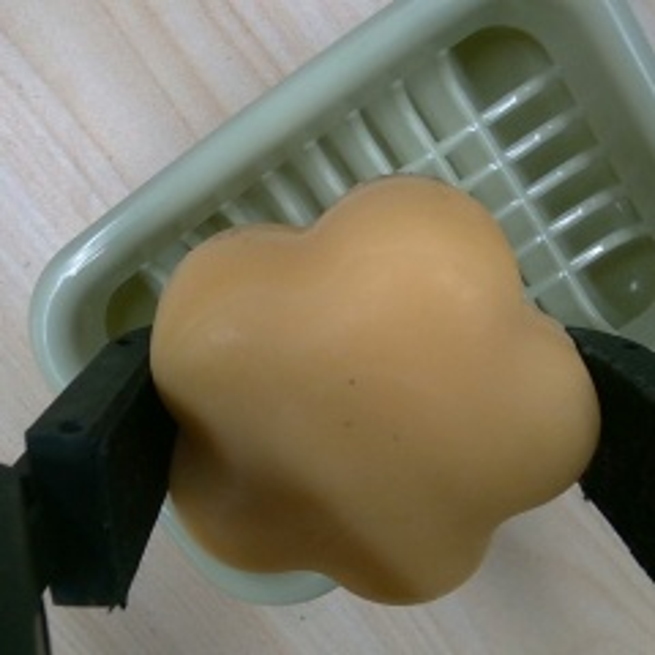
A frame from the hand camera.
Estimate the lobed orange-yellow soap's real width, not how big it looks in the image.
5.9 cm

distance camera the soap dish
11.8 cm

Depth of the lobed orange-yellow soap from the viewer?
7.2 cm

